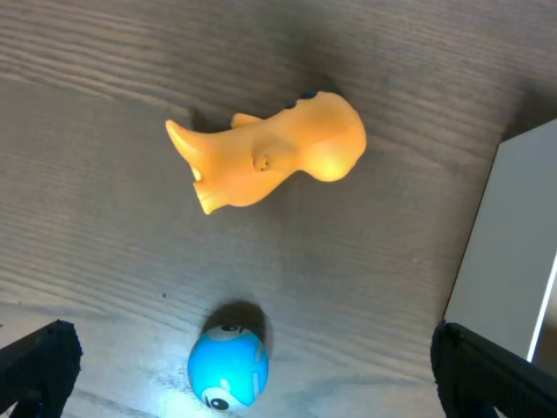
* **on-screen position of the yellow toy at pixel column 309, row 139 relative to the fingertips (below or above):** Above.
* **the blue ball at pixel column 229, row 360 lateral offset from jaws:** 1.4 cm left.
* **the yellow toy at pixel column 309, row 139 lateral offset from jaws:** 4.2 cm right.
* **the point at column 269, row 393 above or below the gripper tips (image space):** Below.
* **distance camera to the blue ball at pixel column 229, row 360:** 25.5 cm.
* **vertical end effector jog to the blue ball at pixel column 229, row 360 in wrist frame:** 13.2 cm down.
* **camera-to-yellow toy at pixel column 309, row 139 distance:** 27.0 cm.
